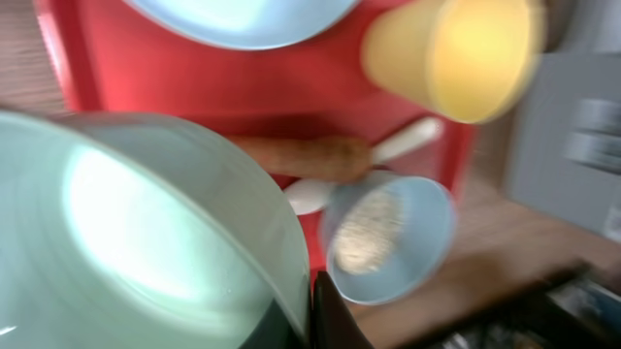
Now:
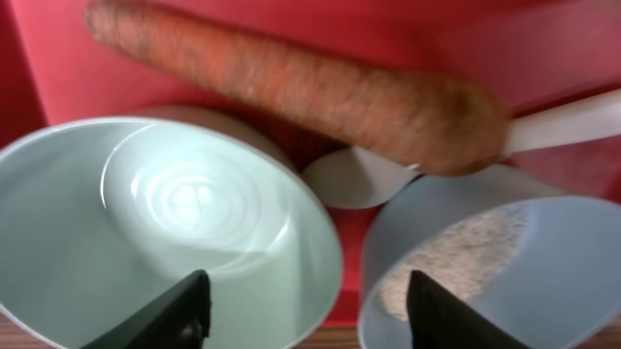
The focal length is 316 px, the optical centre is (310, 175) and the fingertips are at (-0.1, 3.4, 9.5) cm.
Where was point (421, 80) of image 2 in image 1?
[326, 144]
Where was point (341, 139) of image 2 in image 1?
[299, 176]
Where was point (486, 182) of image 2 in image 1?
[371, 182]
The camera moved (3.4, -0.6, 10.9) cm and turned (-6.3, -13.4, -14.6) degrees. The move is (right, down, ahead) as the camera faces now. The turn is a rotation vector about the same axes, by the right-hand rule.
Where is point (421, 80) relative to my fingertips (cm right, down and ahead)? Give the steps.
Match in image 1: (326, 144)
Lens distortion: small
With the camera's turn undone = (326, 144) rotated by (6.3, 13.4, 14.6) degrees = (415, 122)
Disparity in y = 122 - 80 = 42 px
Pixels from centre = 122 - 175 = -53 px
Depth = (focal length * move down - pixels from centre * move ahead) / disparity = (316 * (-0.6) - (-53) * 10.9) / 42 = (-189.6 - (-577.7)) / 42 = 388.1 / 42 = 9.2 cm
Right of the camera = (x - centre x) * depth / focal length = (421 - 310) * 9.2 / 316 = 3.2 cm
Down from the camera = (y - centre y) * depth / focal length = (80 - 175) * 9.2 / 316 = -2.8 cm
Offset = (right, down, depth) - fingertips = (3.2, -2.8, 9.2) - (-0.1, 3.4, 9.5) = (3.3, -6.2, -0.3) cm
Would the fingertips close on that exact spot? no
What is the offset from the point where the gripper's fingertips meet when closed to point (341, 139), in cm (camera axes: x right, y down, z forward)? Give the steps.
Match in image 1: (299, 176)
Lens distortion: small, but the shift is too small to rely on once the turn is undone
Depth: about 10.7 cm
Right of the camera = (x - centre x) * depth / focal length = (341 - 310) * 10.7 / 316 = 1.0 cm
Down from the camera = (y - centre y) * depth / focal length = (139 - 175) * 10.7 / 316 = -1.2 cm
Offset = (right, down, depth) - fingertips = (1.0, -1.2, 10.7) - (-0.1, 3.4, 9.5) = (1.1, -4.6, 1.2) cm
Would the fingertips close on that exact spot? no
